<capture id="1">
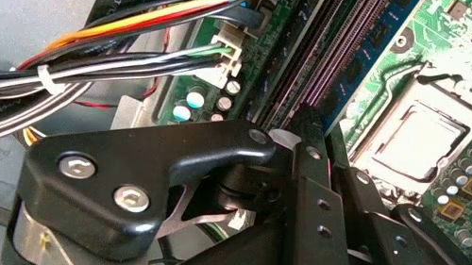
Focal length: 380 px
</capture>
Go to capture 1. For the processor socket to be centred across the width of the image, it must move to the left.
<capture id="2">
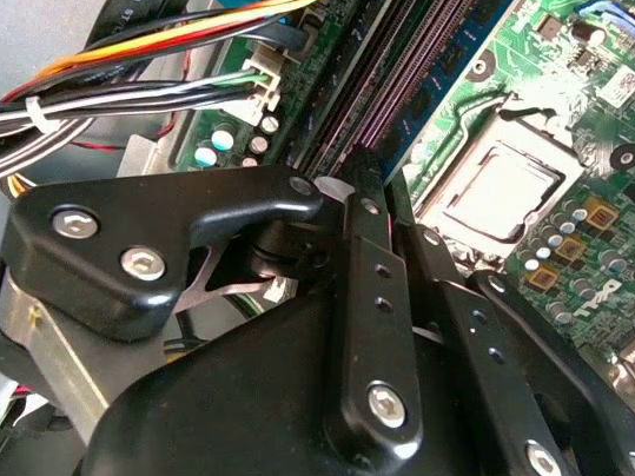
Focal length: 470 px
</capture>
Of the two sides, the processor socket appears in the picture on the right.
